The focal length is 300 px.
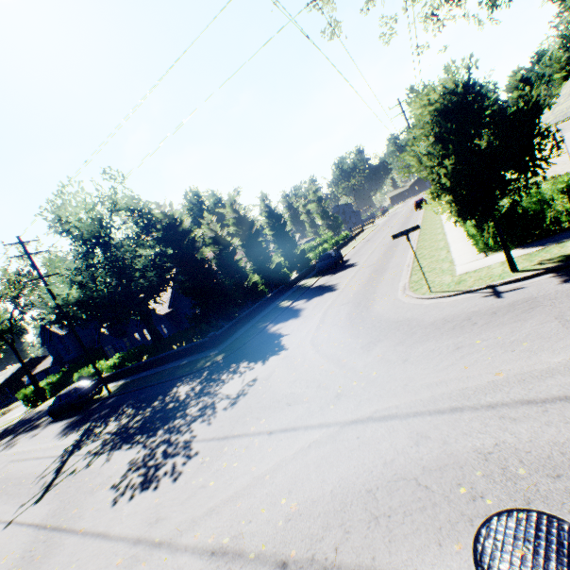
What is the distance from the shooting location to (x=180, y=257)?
21122mm

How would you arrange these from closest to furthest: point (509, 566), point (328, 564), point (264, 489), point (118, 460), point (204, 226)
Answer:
point (509, 566)
point (328, 564)
point (264, 489)
point (118, 460)
point (204, 226)

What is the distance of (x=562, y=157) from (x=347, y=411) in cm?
3341

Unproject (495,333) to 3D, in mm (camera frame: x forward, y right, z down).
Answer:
(6805, 4826, 1113)

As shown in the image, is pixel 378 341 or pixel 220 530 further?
pixel 378 341

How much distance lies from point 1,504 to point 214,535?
37.7ft

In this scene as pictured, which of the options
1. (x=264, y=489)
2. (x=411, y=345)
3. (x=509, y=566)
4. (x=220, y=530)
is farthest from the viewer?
(x=411, y=345)

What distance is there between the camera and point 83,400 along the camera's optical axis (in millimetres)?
20856

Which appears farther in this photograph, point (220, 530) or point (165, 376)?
point (165, 376)

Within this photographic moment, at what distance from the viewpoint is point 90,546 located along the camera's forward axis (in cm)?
638

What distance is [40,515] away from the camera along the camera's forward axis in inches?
347

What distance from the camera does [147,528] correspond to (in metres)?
6.07

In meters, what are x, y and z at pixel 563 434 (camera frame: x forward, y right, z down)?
(3.94, 3.71, 1.99)

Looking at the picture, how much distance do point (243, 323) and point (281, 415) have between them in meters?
14.9

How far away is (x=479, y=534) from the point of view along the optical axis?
3323 millimetres

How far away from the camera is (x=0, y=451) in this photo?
2043cm

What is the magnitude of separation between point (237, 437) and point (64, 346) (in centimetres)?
5174

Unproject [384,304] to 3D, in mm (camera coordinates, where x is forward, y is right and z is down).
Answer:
(12333, 4103, 799)

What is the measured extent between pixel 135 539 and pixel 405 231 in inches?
434

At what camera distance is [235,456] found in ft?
23.1

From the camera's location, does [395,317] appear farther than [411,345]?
Yes

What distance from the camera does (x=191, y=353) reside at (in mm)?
20943

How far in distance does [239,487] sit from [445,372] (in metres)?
4.82
